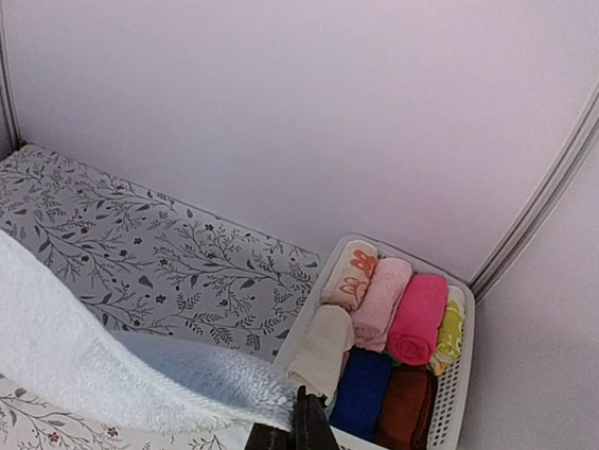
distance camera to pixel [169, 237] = 66.5 centimeters.
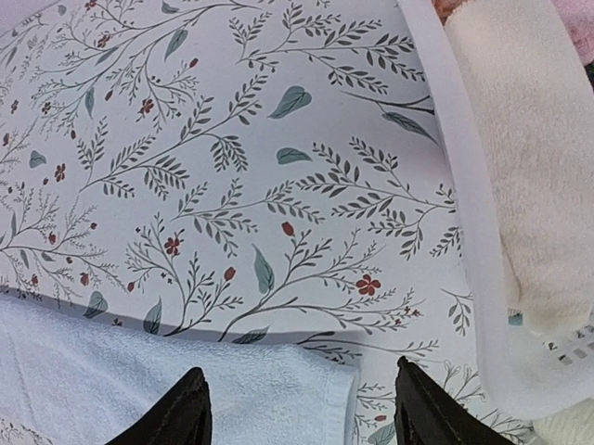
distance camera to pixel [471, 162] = 9.2 centimeters.
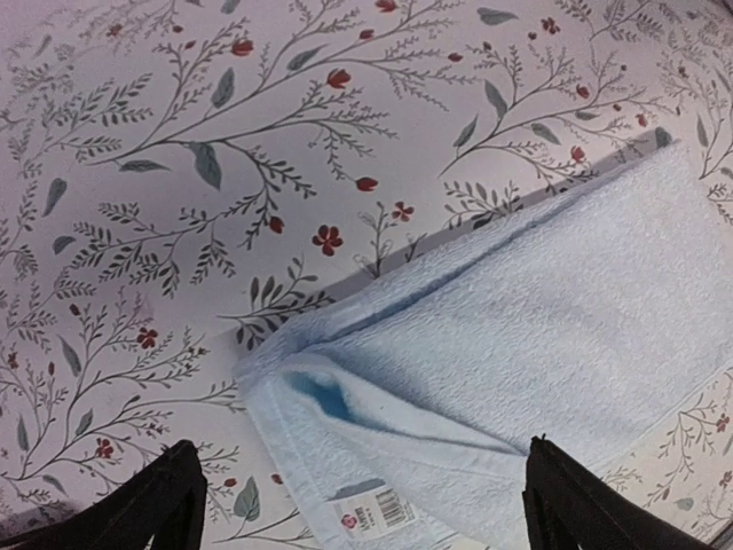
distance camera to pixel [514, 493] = 18.4 centimeters.
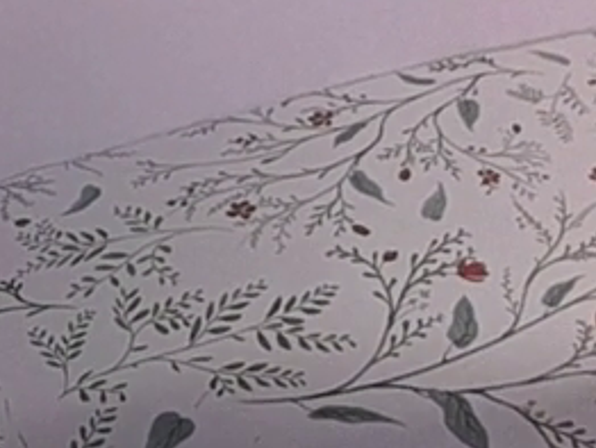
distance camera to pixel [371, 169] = 44.4 centimeters.
